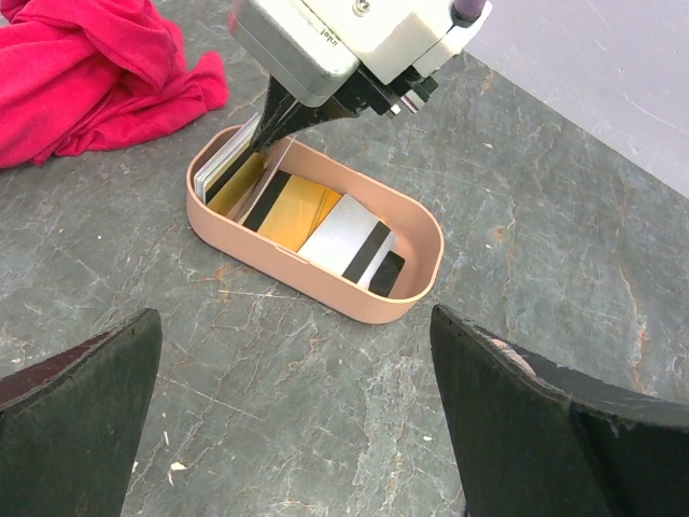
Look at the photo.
Q: How much more must the gripper move forward for its fingers to be level with the card holder near x=374, y=309 in cm?
A: 9.3 cm
Q: To get my fingers lined up with the card holder near x=374, y=309, which way and how far do I move sideways in cm?
A: right by 5.2 cm
